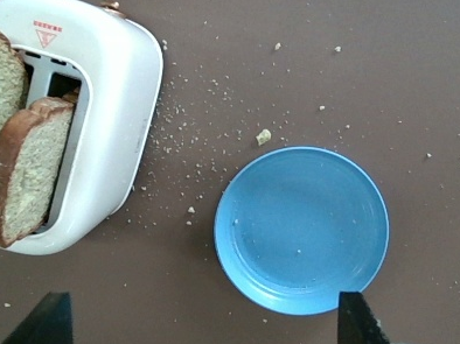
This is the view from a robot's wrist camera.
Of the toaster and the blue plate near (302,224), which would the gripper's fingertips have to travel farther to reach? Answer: the blue plate
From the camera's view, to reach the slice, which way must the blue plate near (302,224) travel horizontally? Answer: left
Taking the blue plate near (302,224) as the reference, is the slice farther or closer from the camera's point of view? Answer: closer
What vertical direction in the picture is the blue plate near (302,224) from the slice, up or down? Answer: down
